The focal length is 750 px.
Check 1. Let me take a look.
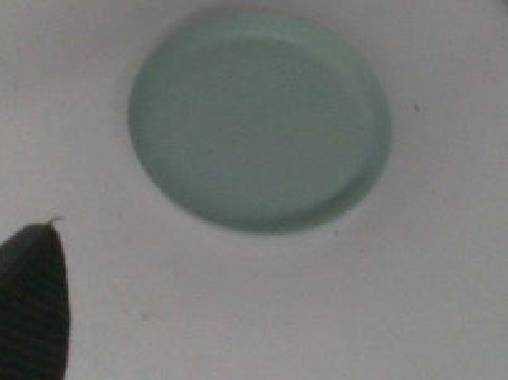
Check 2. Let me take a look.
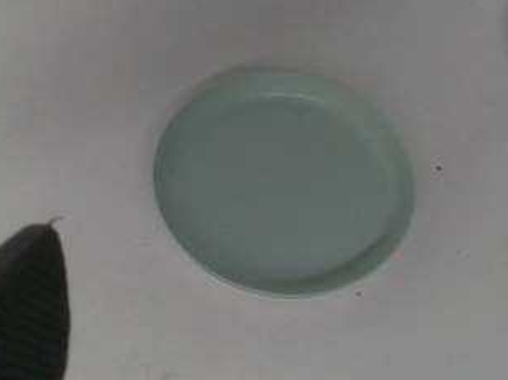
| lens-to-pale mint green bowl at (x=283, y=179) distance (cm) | 54.0 |
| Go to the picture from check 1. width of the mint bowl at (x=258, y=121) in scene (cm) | 18.3 |
